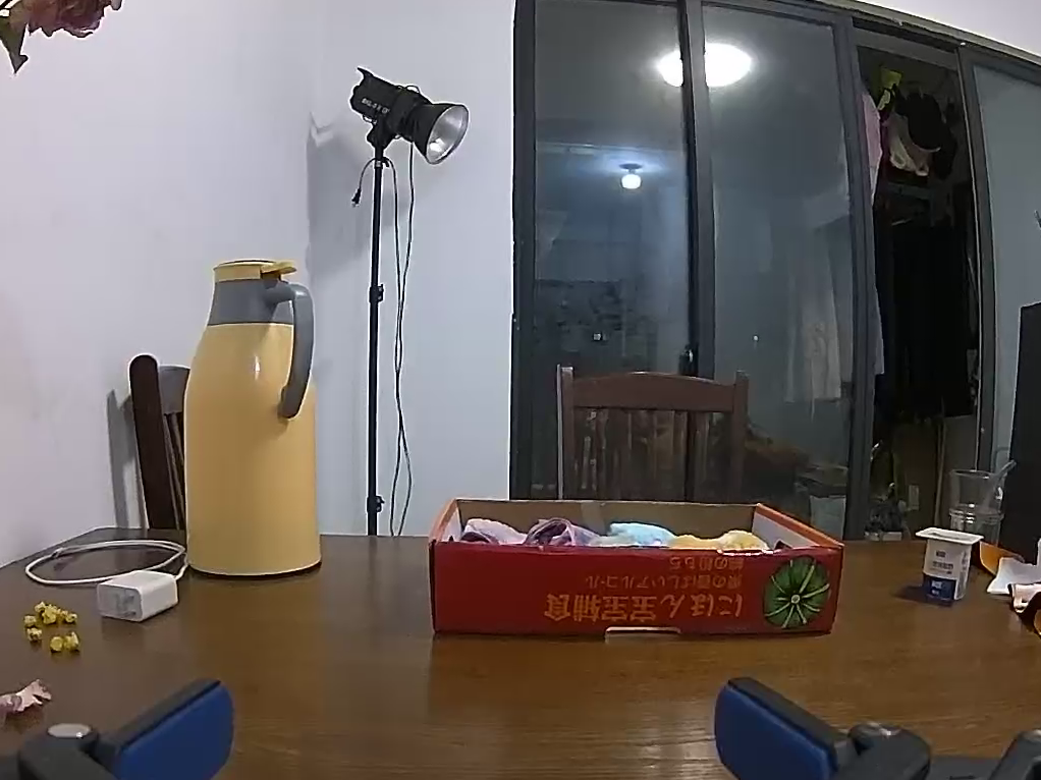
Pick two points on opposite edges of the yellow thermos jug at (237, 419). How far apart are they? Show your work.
Actual size ≈ 12.9 cm
Opposite edges: (185, 421), (315, 417)
Size in the image = √((315 − 185)² + (421 − 417)²) = 130 px
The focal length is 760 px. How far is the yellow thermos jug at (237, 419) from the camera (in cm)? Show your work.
Depth = focal length × actual size / size in the image = 760 × 12.9 / 130 = 75.4 cm
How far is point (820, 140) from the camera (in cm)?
217.1
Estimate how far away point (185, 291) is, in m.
1.25
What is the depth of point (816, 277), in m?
2.26
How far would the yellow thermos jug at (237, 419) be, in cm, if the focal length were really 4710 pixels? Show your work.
Depth = focal length × actual size / size in the image = 4710 × 12.9 / 130 = 467.4 cm
